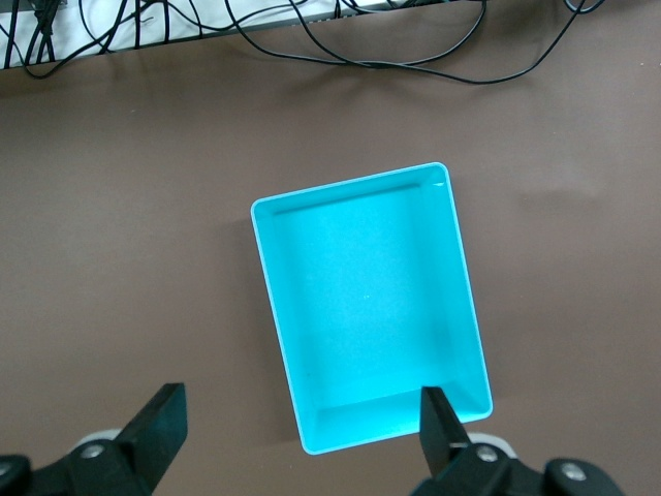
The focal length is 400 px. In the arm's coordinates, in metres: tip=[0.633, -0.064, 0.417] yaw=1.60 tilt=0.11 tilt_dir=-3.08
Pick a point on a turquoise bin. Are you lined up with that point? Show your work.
Turquoise bin: pixel (366, 273)
Where the gripper would land: (323, 288)
Error right in the image: about 0.062 m
Error up in the image: about 0.021 m
Image right, in the arm's axes = (cos(yaw), sin(yaw)) = (cos(1.60), sin(1.60)) = (-0.029, 1.000)
Image up, in the arm's axes = (-sin(yaw), cos(yaw)) = (-1.000, -0.029)
Move = error right * image right + error up * image up = 0.062 * (-0.029, 1.000) + 0.021 * (-1.000, -0.029) = (-0.023, 0.061) m
Goal = tip + move = (0.633, -0.064) + (-0.023, 0.061) = (0.610, -0.003) m
Distance to move = sqrt((-0.023)^2 + 0.061^2) = 0.065 m
Lined up (within 0.02 m)? 0.065 >= 0.02, so no
